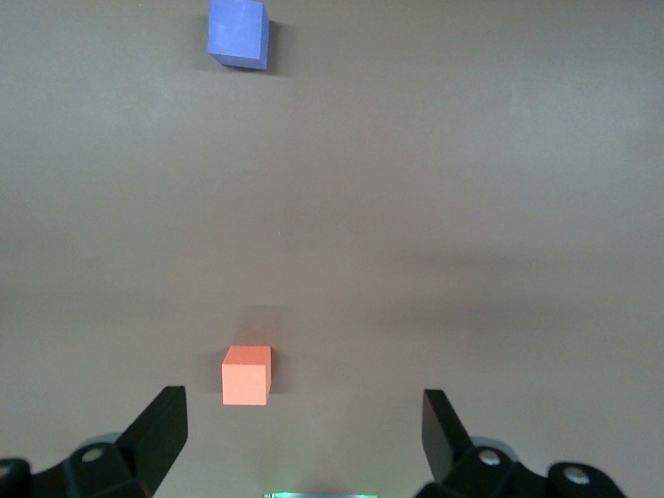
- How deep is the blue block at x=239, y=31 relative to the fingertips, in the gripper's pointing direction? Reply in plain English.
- The approach-axis offset between the TCP and the blue block at x=239, y=31 is 32.2 cm.
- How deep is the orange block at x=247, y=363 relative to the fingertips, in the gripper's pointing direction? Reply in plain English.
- The approach-axis offset between the TCP and the orange block at x=247, y=363 is 38.5 cm.
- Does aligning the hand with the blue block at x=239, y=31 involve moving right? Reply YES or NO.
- NO.
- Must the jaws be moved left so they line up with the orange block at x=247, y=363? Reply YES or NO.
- YES.
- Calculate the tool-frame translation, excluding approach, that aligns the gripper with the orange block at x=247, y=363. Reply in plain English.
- To center the orange block at x=247, y=363 on the tool axis, the gripper moves 10.8 cm left and 14.4 cm down.
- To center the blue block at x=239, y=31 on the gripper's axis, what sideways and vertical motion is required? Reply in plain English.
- Aligning the claw with the blue block at x=239, y=31 in the gripper's own frame takes 9.4 cm left and 27.2 cm up.
